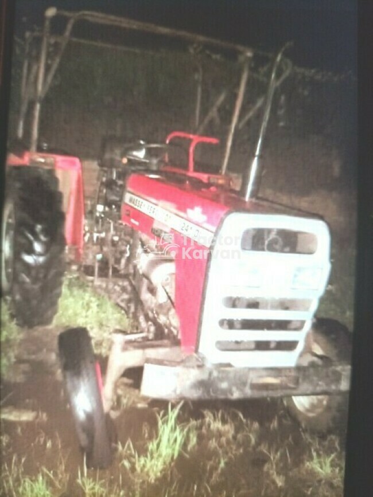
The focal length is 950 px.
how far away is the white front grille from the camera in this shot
4.72 m
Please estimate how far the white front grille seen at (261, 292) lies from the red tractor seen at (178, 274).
0.43 m
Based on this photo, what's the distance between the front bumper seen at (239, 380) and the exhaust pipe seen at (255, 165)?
1.08 m
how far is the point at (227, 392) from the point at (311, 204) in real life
1.04 m
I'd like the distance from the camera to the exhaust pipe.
4.82 m
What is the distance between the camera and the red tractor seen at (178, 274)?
4.71 m
